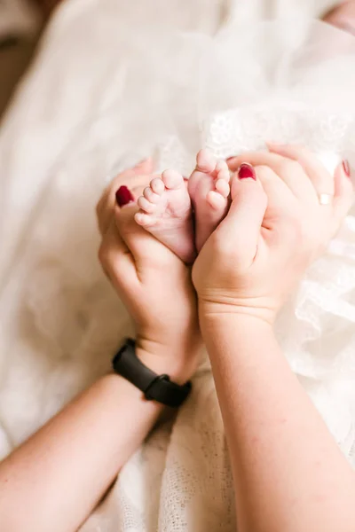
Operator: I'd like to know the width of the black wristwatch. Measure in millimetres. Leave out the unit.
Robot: 15
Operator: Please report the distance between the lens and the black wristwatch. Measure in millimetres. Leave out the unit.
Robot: 542
